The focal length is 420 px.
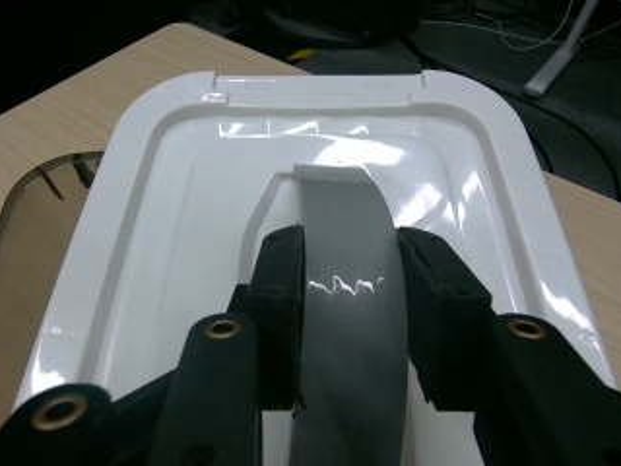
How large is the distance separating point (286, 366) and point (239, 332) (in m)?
0.013

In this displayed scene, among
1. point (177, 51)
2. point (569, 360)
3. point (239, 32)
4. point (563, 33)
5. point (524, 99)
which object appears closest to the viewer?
point (569, 360)

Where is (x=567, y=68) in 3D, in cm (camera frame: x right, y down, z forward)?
(104.7, -66.7, 169.5)

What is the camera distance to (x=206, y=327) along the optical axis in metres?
0.072

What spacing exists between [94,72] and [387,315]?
23.14 inches

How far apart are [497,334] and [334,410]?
1.40 inches

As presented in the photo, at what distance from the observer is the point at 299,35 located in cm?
173.2

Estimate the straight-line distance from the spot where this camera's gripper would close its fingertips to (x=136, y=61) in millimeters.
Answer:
563

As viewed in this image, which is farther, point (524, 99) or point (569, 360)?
point (524, 99)

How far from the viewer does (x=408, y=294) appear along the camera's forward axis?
0.302 ft

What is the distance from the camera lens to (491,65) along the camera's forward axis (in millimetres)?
1700

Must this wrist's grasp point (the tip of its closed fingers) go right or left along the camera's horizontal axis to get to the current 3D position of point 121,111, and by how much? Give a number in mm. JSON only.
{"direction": "left", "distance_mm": 234}

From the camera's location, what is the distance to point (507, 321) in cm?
7.4

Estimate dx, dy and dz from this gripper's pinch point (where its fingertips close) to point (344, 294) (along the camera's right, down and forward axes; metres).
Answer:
(-0.002, 0.007, -0.020)

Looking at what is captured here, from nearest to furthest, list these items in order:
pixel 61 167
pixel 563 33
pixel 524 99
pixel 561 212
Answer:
pixel 61 167, pixel 561 212, pixel 524 99, pixel 563 33

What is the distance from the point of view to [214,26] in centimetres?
173.3

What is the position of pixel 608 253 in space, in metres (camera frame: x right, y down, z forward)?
(0.278, 0.019, 0.388)

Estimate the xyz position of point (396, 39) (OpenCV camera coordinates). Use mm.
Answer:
(371, -828, 1799)

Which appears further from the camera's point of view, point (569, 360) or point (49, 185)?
point (49, 185)

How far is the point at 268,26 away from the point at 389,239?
1819mm

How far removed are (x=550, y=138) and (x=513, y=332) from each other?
161.4 centimetres

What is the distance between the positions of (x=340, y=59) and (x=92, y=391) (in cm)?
179.3

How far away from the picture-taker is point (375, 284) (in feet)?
0.308

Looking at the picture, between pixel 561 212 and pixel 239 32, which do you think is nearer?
pixel 561 212

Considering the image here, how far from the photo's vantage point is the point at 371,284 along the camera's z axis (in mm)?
94

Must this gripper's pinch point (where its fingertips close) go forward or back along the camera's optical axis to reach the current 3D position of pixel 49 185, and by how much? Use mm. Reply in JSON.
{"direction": "forward", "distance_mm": 157}

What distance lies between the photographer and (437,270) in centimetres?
8.6
